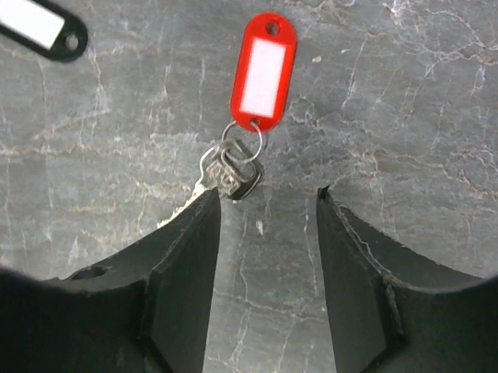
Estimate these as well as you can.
If the black-tagged key at [12, 9] is going to bump into the red-tagged key at [267, 52] by moving sideways, it has to move which way in the picture, right or left? right
If the black-tagged key at [12, 9] should be pushed toward the red-tagged key at [267, 52], do the fingers go on its right or left side in the camera image? left
